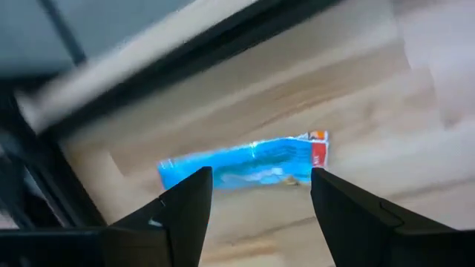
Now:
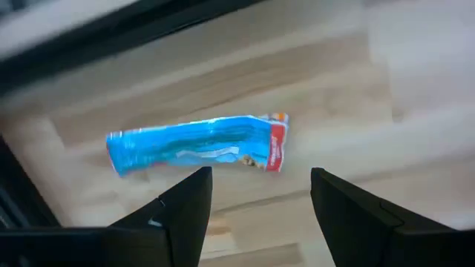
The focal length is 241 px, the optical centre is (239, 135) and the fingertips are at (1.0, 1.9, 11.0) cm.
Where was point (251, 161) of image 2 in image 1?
[294, 181]
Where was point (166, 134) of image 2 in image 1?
[212, 160]
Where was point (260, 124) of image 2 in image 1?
[300, 144]
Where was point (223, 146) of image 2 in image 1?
[266, 168]
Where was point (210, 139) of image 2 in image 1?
[253, 163]
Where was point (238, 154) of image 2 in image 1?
[281, 175]
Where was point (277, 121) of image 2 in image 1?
[317, 139]
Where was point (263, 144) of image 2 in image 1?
[306, 164]
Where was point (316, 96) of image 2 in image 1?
[358, 109]
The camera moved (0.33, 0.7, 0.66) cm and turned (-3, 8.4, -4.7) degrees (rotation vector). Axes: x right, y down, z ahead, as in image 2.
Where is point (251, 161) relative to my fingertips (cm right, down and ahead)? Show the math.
Same point in image 1: (294, 181)
Lens distortion: small
With the camera's turn undone = (294, 181) rotated by (3, -8.4, 4.7) degrees = (254, 170)
Shift in y = 170 - 161 = 9 px, too small to triangulate
Depth by eye ≈ 16.0 cm
Right of the camera = (x - centre x) × depth / focal length = (251 - 239) × 16.0 / 241 = 0.8 cm
Down from the camera = (y - centre y) × depth / focal length = (161 - 135) × 16.0 / 241 = 1.7 cm
From the fingertips = (right, down, depth) - fingertips = (0.8, 1.7, 16.0) - (1.0, 1.9, 11.0) = (-0.2, -0.2, 5.0) cm
Between the fingers? no
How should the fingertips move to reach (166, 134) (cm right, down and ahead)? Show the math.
Same point in image 1: (212, 160)
Lens distortion: small
With the camera's turn undone = (212, 160) rotated by (3, -8.4, 4.7) degrees = (174, 144)
Shift in y = 144 - 134 = 10 px
Pixels from centre = 144 - 135 = 9 px
Depth = (focal length × move down - pixels from centre × move ahead) / shift = (241 × 0.7 - 9 × 0.66) / 10 = (168.7 - 5.94) / 10 = 162.76 / 10 = 16.3 cm
Right of the camera = (x - centre x) × depth / focal length = (166 - 239) × 16.3 / 241 = -4.9 cm
Down from the camera = (y - centre y) × depth / focal length = (134 - 135) × 16.3 / 241 = -0.1 cm
From the fingertips = (right, down, depth) - fingertips = (-4.9, -0.1, 16.3) - (1.0, 1.9, 11.0) = (-5.9, -2.0, 5.3) cm
Between the fingers? no
